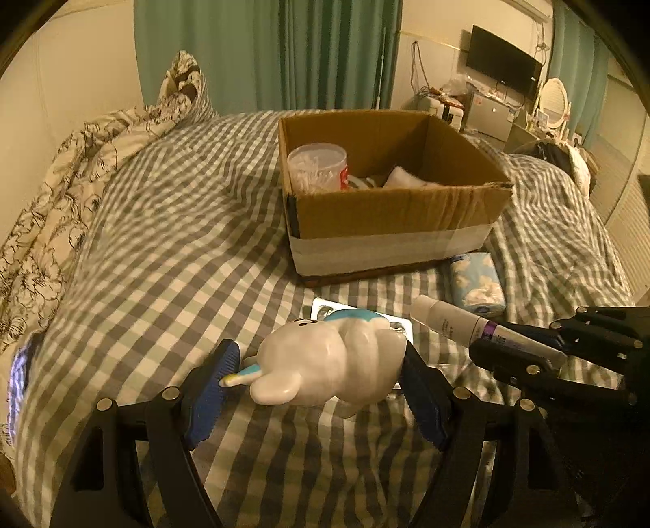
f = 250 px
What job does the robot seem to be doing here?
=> It seems to be picking up items from the bed, perhaps to put them in the box.
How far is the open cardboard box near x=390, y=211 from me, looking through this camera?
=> 17.9 cm
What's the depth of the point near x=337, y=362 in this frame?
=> 9.1 cm
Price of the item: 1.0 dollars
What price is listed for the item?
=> 1.0 dollars
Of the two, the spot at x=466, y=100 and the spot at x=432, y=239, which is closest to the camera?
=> the spot at x=432, y=239
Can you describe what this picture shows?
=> Robot grippers reach over a checkered bedspread holding a white toy-like object, with a cardboard box and a few small items nearby and a bedroom in the background.
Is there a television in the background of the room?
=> Yes, there is.
